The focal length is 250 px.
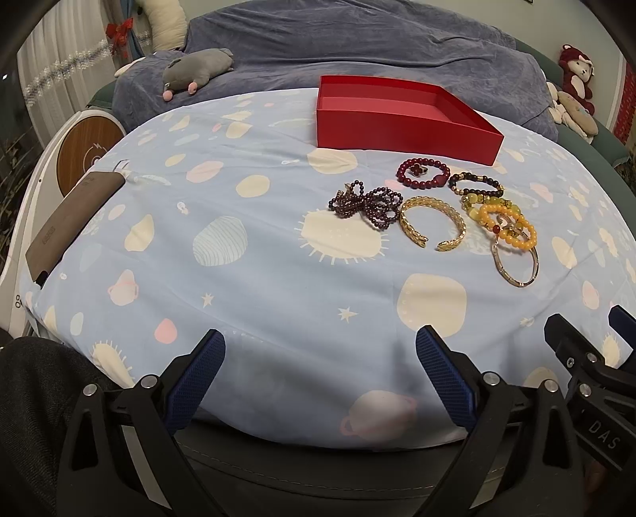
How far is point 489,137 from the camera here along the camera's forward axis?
221 mm

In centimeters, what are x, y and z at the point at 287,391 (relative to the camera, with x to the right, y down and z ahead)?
(-1.7, 7.1, 11.7)

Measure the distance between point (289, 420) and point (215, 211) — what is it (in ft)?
0.57

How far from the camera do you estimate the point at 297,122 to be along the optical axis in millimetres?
324

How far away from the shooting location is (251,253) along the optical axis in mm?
173

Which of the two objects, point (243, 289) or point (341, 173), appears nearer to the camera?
point (243, 289)

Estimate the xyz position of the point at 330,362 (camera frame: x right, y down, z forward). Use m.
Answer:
(0.006, 0.057, 0.127)

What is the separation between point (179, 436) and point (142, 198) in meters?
0.26

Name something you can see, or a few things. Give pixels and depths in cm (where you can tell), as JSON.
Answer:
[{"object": "dark purple bead strand", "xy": [366, 205]}, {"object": "dark red bead bracelet", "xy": [421, 172]}, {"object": "thin gold bangle", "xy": [514, 264]}, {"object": "empty red box", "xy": [402, 115], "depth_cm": 22.2}, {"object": "brown case", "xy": [71, 222]}, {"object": "gold cuff", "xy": [431, 222], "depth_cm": 19.0}]

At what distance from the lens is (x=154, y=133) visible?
38.2 centimetres

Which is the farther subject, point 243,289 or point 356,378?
point 243,289

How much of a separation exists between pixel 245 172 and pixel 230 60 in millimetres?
1243

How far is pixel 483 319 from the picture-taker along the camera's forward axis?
0.14 meters

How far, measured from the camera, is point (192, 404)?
0.07 meters

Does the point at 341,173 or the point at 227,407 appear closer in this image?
the point at 227,407

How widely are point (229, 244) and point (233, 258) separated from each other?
0.047 feet

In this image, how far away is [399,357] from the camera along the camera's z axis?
0.13 m

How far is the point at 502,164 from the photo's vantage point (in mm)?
259
